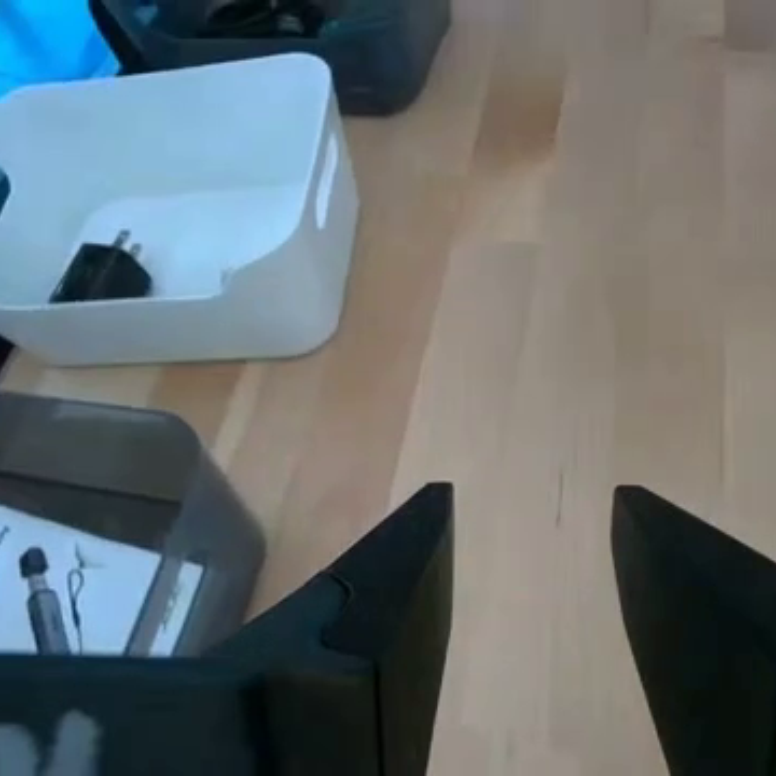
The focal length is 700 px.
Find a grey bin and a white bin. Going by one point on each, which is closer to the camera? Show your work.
Grey bin: pixel (14, 542), depth ≈ 29.9 cm
White bin: pixel (186, 197), depth ≈ 42.1 cm
Compare the depths: 29.9 < 42.1
Closer: grey bin
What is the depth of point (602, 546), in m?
0.28
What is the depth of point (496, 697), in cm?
25.7
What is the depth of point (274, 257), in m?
0.28
